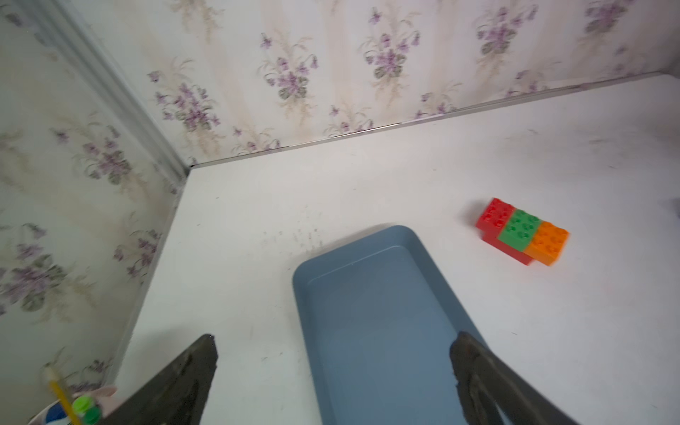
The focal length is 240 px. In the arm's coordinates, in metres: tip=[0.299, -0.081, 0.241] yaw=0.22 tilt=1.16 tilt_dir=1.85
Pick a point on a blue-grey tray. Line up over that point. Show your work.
Blue-grey tray: pixel (383, 316)
Spot straight below the gripper: (364, 393)
Offset right in the image ≈ 0.032 m
Offset up in the image ≈ 0.078 m
Image right, in the arm's axes = (cos(yaw), sin(yaw)) = (cos(0.22), sin(0.22)) = (0.976, 0.218)
Image up, in the arm's axes = (-sin(yaw), cos(yaw)) = (-0.218, 0.976)
Move = offset right × image right + offset up × image up = 0.032 × (0.976, 0.218) + 0.078 × (-0.218, 0.976) = (0.014, 0.083) m
Target = tip + move = (0.299, -0.081) + (0.014, 0.083) = (0.313, 0.002) m
Distance to move = √(0.014² + 0.083²) = 0.084 m
Lined up already (within 0.02 m)? 0.084 ≥ 0.02, so no
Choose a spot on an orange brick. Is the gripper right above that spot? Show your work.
Orange brick: pixel (544, 250)
Spot straight below the gripper: (364, 393)
Offset right in the image ≈ 0.240 m
Offset up in the image ≈ 0.133 m
Image right, in the arm's axes = (cos(yaw), sin(yaw)) = (cos(0.22), sin(0.22)) = (0.976, 0.218)
Image up, in the arm's axes = (-sin(yaw), cos(yaw)) = (-0.218, 0.976)
Move = offset right × image right + offset up × image up = 0.240 × (0.976, 0.218) + 0.133 × (-0.218, 0.976) = (0.205, 0.182) m
Target = tip + move = (0.299, -0.081) + (0.205, 0.182) = (0.504, 0.101) m
Distance to move = √(0.205² + 0.182²) = 0.274 m
Lined up (within 0.02 m)? 0.274 ≥ 0.02, so no
